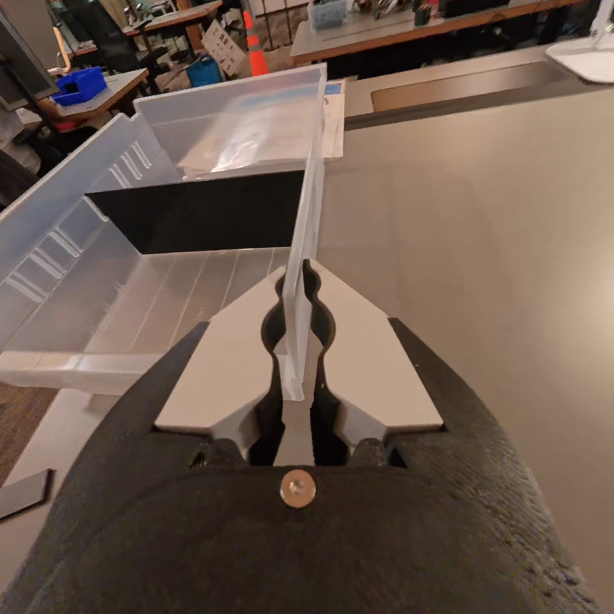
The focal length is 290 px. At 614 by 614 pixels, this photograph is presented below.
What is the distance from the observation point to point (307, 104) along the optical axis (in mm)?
281

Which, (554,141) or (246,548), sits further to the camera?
(554,141)

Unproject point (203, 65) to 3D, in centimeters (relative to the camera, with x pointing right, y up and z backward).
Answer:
(-125.2, 292.6, -330.0)

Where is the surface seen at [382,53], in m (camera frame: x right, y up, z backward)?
(0.368, 1.242, -1.361)

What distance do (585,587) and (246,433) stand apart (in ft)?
0.532

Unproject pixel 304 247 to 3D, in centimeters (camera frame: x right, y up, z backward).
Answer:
(-0.1, 3.1, -14.7)

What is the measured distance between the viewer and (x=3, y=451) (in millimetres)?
1134

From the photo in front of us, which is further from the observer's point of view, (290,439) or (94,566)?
(290,439)

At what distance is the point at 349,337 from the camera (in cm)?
8.9

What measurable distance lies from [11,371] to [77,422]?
0.060m

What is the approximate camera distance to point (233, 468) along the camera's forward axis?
54 millimetres

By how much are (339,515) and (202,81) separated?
4.567m

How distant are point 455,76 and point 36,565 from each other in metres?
0.631

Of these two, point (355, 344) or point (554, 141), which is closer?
point (355, 344)

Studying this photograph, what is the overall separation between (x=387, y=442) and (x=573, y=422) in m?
0.159

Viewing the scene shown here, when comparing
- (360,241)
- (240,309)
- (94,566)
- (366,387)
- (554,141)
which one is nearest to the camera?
(94,566)

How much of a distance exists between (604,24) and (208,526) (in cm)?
67.8

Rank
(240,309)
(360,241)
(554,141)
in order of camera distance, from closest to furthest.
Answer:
(240,309)
(360,241)
(554,141)

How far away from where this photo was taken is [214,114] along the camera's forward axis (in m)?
0.293

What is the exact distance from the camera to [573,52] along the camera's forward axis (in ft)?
1.355

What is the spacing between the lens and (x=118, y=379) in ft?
0.508

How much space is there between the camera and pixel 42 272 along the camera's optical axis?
201mm

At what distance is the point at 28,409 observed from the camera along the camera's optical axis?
48.46 inches
